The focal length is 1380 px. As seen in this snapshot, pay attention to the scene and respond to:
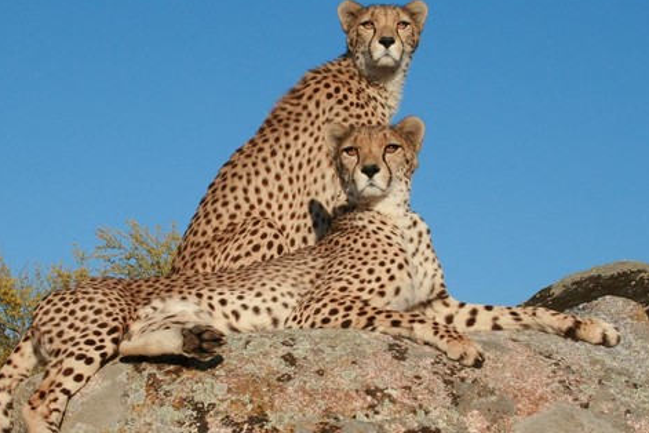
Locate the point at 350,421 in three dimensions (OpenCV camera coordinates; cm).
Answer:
(10, 81, 544)

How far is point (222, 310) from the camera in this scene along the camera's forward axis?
6.75 meters

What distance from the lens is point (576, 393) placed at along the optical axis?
19.6ft

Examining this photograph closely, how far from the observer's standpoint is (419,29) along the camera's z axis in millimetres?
8953

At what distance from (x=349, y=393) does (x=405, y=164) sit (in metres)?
2.39

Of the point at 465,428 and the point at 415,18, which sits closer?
the point at 465,428

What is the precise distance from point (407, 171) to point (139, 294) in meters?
1.79

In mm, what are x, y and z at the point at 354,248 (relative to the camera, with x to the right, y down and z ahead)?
(161, 172, 7342)

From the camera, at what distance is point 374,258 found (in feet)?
23.7

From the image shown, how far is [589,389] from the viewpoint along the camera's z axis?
6049 mm

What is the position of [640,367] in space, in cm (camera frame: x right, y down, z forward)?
(148, 71, 649)

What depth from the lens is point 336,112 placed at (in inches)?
339

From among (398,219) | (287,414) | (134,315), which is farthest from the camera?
(398,219)

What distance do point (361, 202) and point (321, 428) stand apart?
99.6 inches

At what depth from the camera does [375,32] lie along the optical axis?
8.77 meters

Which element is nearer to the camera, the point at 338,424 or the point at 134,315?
the point at 338,424

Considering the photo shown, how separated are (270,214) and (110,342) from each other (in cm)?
224

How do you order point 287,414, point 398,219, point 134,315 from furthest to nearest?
point 398,219
point 134,315
point 287,414

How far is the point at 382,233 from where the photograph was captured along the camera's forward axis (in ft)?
24.6

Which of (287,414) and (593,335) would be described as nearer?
(287,414)

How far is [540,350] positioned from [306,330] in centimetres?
112

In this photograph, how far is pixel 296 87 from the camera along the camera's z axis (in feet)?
29.6

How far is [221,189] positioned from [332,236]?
1.04 meters
